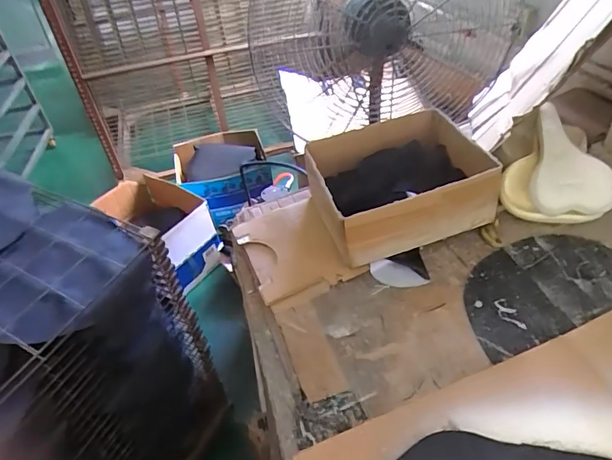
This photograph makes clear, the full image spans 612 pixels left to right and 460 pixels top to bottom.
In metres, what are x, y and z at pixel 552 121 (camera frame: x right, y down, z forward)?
(0.541, -0.237, 0.974)

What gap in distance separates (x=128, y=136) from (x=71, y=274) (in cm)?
202.8

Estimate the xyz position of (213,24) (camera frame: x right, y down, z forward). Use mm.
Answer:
(-549, -1218, 2644)

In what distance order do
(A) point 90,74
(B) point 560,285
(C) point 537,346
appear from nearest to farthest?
(C) point 537,346, (B) point 560,285, (A) point 90,74

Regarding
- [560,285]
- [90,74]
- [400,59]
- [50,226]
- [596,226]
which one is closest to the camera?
[560,285]

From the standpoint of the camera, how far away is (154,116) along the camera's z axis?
106.33 inches

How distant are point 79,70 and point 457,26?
2019 millimetres

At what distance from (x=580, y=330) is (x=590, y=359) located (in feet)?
0.186

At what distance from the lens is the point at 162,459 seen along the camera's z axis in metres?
1.133

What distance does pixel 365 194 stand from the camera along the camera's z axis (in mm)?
974

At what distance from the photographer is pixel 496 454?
59.5 centimetres

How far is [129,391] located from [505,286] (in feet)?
2.698

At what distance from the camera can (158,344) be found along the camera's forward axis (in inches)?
40.98

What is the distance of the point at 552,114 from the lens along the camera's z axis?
0.972 metres

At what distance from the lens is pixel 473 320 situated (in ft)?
2.597

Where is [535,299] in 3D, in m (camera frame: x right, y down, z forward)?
(0.416, 0.126, 0.807)

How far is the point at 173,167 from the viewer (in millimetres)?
2473

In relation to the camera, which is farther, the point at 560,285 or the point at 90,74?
the point at 90,74

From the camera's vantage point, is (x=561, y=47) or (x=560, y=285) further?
(x=561, y=47)

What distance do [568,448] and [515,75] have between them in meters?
0.890

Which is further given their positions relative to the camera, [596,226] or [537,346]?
[596,226]

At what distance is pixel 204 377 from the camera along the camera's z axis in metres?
1.266

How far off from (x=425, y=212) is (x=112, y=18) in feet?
7.290
